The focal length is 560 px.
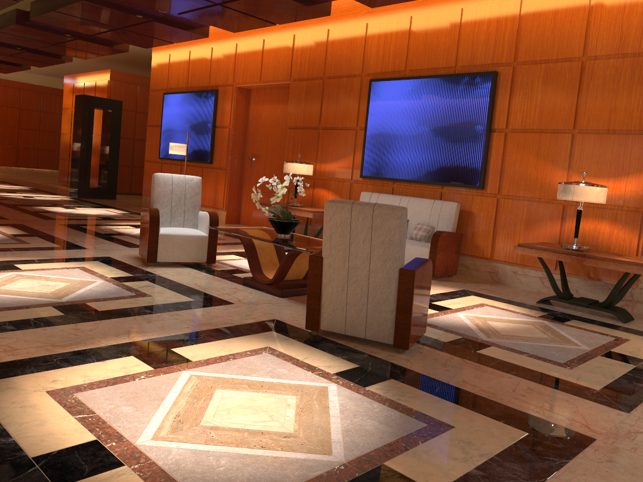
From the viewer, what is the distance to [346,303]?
3.72m

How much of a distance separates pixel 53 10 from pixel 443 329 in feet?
26.2

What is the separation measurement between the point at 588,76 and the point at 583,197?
62.7 inches

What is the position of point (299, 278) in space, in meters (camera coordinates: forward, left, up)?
(5.25, 0.20, -0.57)

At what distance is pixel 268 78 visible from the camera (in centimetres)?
984

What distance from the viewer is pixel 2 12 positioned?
42.5 feet

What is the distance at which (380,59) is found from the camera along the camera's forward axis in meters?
8.11

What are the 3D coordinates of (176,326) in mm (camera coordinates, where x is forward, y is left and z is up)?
(3773, 986, -728)

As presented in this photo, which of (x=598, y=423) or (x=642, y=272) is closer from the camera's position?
(x=598, y=423)

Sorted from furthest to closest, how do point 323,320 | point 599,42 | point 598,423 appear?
point 599,42 → point 323,320 → point 598,423

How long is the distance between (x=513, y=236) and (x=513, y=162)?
2.89 ft

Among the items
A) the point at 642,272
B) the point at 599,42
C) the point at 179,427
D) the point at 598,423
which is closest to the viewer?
the point at 179,427

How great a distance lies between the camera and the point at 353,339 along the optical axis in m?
3.86

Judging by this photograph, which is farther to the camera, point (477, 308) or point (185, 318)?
point (477, 308)

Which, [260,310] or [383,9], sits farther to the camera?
[383,9]

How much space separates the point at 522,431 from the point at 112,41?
10.9m

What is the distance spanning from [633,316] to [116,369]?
500 centimetres

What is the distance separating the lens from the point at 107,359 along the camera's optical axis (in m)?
3.04

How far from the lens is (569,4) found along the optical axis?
6.25 metres

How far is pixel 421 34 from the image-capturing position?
25.0 ft

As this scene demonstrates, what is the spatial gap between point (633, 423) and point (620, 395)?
429 mm

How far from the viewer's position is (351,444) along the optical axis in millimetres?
2330

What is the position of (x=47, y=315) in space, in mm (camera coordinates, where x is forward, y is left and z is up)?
(3736, 1840, -649)
